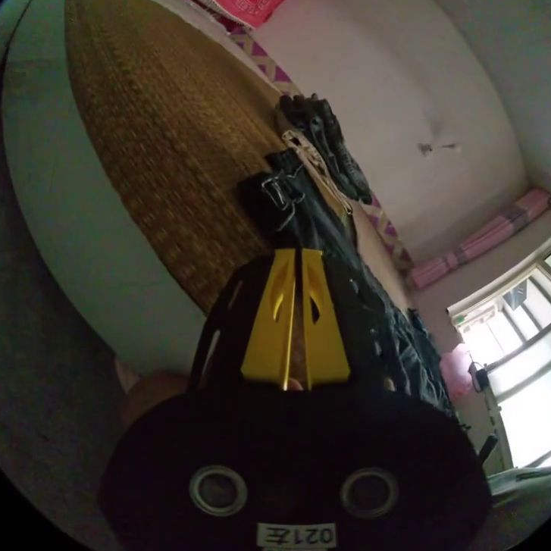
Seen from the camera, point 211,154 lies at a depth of 20 cm.
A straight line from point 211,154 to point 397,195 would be 234 cm long.
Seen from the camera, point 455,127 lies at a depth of 130 cm.
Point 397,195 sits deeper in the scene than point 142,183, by 180 cm.
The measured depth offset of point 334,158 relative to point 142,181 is 44 cm.
